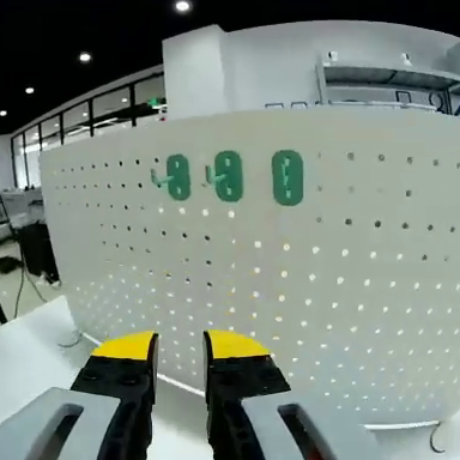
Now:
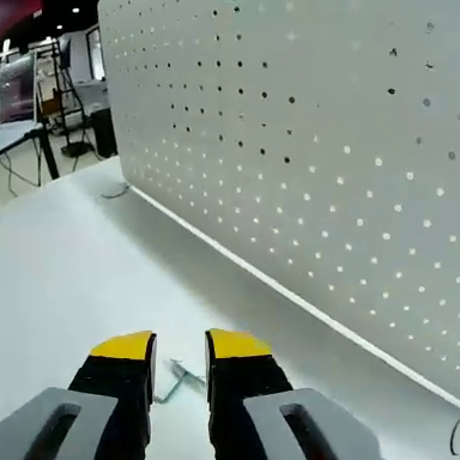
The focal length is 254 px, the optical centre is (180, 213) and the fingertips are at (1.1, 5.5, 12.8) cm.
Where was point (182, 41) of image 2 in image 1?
[129, 226]
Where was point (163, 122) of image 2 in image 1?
[114, 292]
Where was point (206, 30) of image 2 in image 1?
[153, 223]
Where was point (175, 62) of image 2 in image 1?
[123, 244]
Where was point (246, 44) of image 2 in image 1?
[191, 243]
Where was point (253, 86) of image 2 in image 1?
[199, 276]
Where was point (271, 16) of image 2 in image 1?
[214, 220]
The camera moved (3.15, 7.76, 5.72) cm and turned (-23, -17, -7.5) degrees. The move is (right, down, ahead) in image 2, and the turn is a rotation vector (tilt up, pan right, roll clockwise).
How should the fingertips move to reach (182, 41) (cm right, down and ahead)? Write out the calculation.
Same point in image 1: (129, 226)
Lens distortion: too large to triangulate
Depth by eye ≈ 22.4 cm
Right of the camera ≈ 0.2 cm
Down from the camera ≈ -18.3 cm
Offset = (right, down, depth) - fingertips = (0.2, -18.3, 22.4) - (1.1, 5.5, 12.8) = (-0.9, -23.8, 9.6) cm
Would closing now pinch that exact spot? no
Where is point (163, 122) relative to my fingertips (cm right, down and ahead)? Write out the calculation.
Same point in image 1: (114, 292)
Lens distortion: too large to triangulate
Depth by eye ≈ 31.5 cm
Right of the camera ≈ -2.2 cm
Down from the camera ≈ -11.9 cm
Offset = (right, down, depth) - fingertips = (-2.2, -11.9, 31.5) - (1.1, 5.5, 12.8) = (-3.3, -17.4, 18.7) cm
Would closing now pinch that exact spot? no
